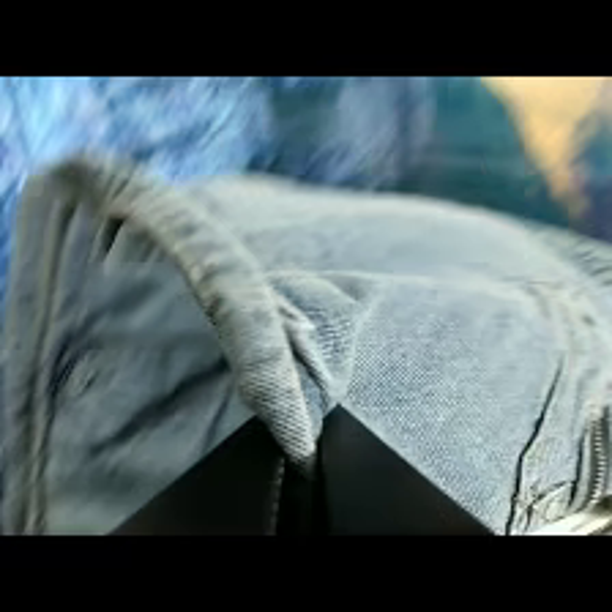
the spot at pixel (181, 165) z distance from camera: 0.33 m
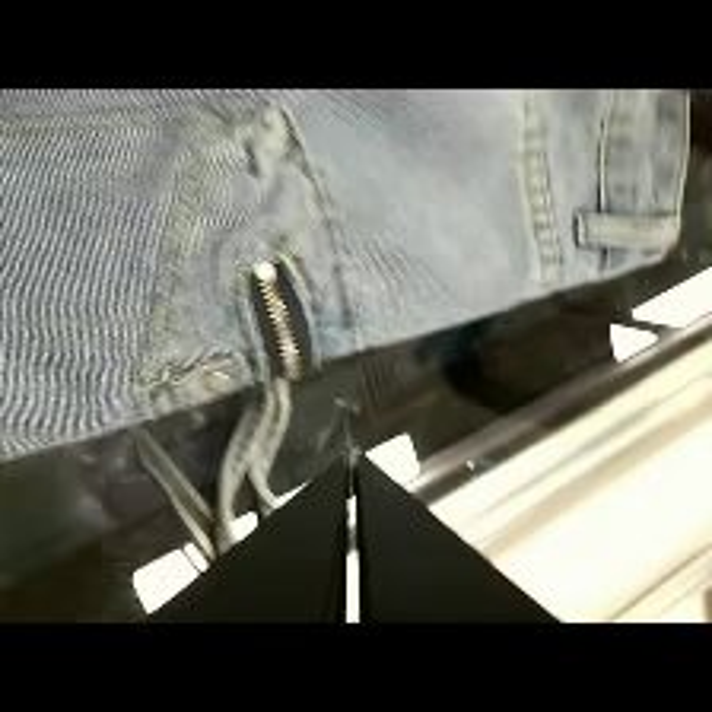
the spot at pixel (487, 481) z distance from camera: 0.41 m
